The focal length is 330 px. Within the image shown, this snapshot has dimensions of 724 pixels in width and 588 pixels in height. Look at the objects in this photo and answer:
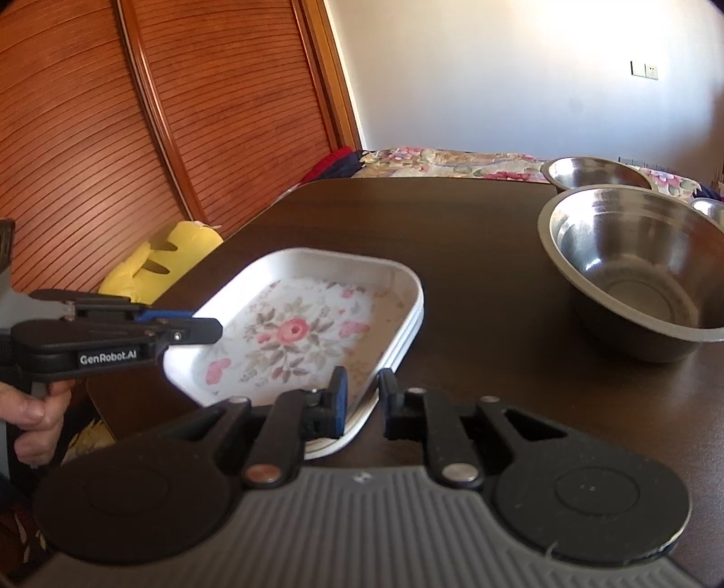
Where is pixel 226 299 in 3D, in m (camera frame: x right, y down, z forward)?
(-0.095, 0.002, 0.218)

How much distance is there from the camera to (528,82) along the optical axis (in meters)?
1.477

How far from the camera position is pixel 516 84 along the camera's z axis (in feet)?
4.988

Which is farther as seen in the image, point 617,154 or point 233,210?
point 617,154

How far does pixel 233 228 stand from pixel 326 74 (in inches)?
29.67

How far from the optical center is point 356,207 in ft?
1.430

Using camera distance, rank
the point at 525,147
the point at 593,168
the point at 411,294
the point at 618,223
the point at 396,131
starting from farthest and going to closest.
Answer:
the point at 396,131
the point at 525,147
the point at 593,168
the point at 618,223
the point at 411,294

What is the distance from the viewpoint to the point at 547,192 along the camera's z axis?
0.358 m

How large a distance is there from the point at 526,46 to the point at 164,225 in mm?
1986

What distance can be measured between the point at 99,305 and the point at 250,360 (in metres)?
0.132

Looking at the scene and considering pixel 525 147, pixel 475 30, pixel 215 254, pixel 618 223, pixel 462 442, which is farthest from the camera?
pixel 525 147

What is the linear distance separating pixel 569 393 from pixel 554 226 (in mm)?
113

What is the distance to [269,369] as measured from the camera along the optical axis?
0.183 m

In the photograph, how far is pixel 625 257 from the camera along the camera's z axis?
0.716 feet

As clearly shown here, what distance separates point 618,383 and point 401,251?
0.232 meters

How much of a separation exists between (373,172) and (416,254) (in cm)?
102.2

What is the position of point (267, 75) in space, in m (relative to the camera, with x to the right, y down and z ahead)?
(-0.336, -0.770, 0.946)

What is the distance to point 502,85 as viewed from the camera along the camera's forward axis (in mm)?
1571

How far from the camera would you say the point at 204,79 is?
76.2 centimetres

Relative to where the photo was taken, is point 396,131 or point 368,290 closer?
point 368,290

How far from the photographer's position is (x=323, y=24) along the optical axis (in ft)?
5.548

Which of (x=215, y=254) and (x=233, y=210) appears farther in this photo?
(x=233, y=210)

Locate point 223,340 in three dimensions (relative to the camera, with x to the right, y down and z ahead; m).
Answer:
(-0.094, 0.029, 0.208)
